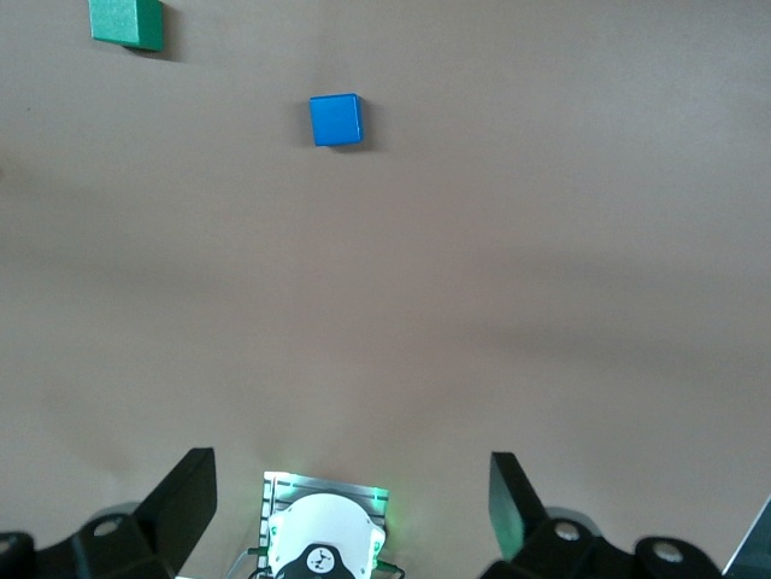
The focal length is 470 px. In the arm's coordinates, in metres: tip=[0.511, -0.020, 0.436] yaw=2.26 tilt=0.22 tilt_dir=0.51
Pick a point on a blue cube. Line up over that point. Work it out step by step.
Blue cube: pixel (334, 120)
Going straight down, the gripper lands at: (389, 221)
Offset right in the image: about -0.056 m
Offset up in the image: about 0.119 m
Image right, in the arm's axes = (cos(yaw), sin(yaw)) = (cos(2.26), sin(2.26)) = (-0.636, 0.772)
Image up, in the arm's axes = (-sin(yaw), cos(yaw)) = (-0.772, -0.636)
Move = offset right * image right + offset up * image up = -0.056 * (-0.636, 0.772) + 0.119 * (-0.772, -0.636) = (-0.056, -0.119) m
New position = tip + move = (0.511, -0.020) + (-0.056, -0.119) = (0.455, -0.139) m
Length of the move = sqrt((-0.056)^2 + (-0.119)^2) = 0.132 m
Lined up already (within 0.02 m)? 0.132 >= 0.02, so no
